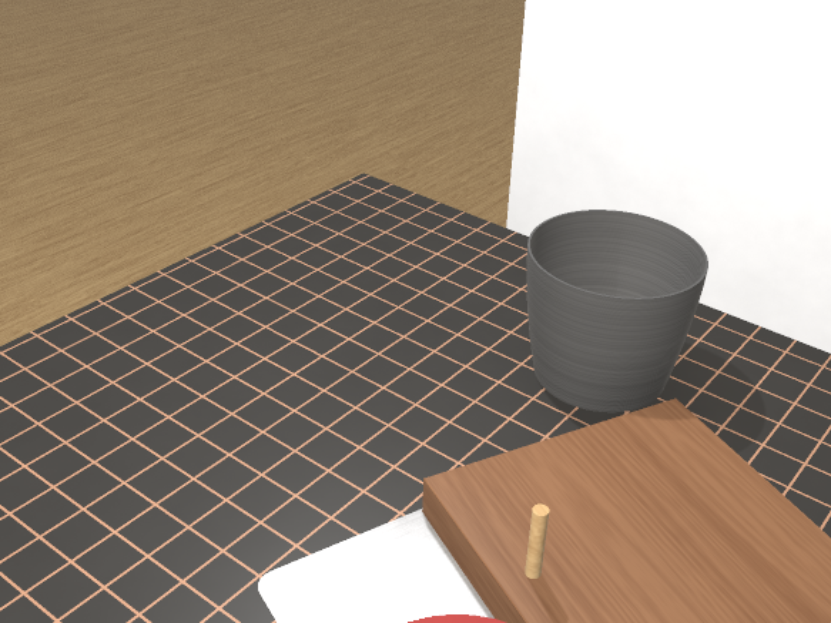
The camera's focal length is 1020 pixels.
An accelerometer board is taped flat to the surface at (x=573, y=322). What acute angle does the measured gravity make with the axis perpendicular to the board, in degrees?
85
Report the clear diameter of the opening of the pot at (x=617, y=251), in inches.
4.0
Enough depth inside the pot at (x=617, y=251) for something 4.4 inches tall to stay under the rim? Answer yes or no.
no
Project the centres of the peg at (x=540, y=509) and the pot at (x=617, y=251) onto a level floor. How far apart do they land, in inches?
7.8
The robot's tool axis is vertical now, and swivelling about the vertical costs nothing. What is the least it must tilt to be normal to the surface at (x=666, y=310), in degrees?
87
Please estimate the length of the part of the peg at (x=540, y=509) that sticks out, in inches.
1.5
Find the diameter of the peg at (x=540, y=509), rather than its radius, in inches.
0.3
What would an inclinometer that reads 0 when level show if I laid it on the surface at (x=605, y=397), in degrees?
79
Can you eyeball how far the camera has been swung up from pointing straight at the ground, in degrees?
57
